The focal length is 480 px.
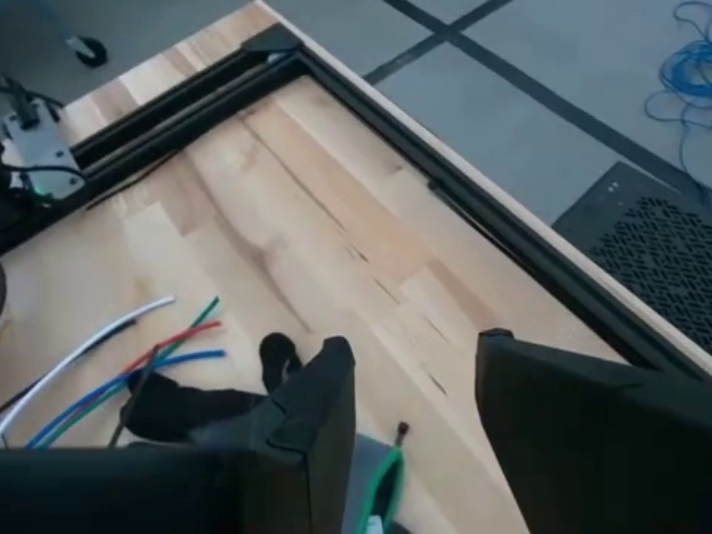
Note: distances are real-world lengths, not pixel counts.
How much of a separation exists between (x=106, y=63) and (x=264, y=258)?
213.3 cm

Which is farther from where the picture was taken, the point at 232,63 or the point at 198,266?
the point at 232,63

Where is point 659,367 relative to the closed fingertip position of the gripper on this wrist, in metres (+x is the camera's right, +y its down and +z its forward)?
(0.204, 0.053, 0.227)

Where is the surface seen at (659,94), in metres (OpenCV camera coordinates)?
(1.010, -0.576, 1.562)

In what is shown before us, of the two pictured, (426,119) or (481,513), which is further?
(426,119)

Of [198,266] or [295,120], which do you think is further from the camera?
[295,120]

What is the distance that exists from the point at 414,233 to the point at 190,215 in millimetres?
235

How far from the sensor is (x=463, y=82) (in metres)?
1.75

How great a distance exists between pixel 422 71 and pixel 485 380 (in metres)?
1.90

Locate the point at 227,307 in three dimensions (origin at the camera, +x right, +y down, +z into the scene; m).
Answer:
(-0.117, 0.037, 0.440)

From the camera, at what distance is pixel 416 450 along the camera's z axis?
1.152ft

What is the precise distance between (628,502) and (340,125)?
518mm

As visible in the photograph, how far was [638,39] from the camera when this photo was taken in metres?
1.71

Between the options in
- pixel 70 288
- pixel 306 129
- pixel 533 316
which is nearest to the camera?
pixel 533 316

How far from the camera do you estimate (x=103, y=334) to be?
1.460 ft

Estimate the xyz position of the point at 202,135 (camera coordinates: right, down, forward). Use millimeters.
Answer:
(-179, -154, 565)

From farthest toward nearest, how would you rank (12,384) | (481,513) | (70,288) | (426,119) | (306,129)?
1. (426,119)
2. (306,129)
3. (70,288)
4. (12,384)
5. (481,513)

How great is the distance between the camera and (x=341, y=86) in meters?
0.56

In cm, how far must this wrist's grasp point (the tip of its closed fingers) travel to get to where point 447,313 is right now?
29.9

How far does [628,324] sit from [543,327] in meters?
0.06

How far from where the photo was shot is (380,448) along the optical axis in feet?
1.07

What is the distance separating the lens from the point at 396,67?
1.85 metres

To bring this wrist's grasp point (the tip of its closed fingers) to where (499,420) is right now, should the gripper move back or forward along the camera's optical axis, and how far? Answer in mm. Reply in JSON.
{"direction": "back", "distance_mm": 19}

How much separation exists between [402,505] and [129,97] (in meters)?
0.58

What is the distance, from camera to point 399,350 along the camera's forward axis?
39.2cm

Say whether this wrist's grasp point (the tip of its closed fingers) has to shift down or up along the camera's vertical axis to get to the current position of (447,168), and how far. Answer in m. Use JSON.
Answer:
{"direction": "up", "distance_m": 0.114}

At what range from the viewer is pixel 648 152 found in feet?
4.78
